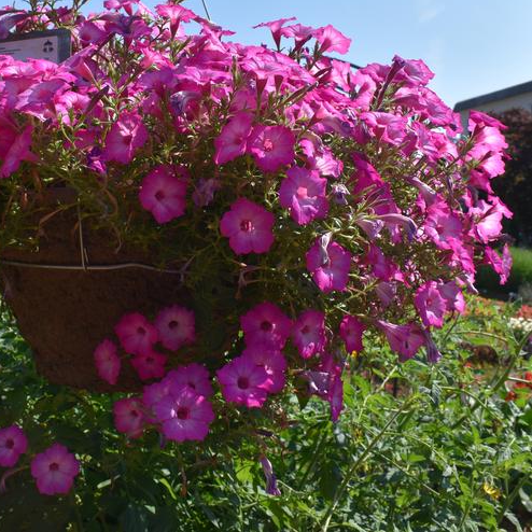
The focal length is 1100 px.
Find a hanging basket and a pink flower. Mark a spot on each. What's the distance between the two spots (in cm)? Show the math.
Hanging basket: at (82, 297), depth ≈ 111.0 cm
Pink flower: at (184, 415), depth ≈ 102.4 cm
Offset across the image ≈ 14.7 cm
Depth offset = 111.0 - 102.4 = 8.6 cm
Distance = √(offset across the image² + depth offset²) = √(14.7² + 8.6²) = 17.0 cm
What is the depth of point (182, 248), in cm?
107.3
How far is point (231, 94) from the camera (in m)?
1.02
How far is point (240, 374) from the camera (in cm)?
103.6
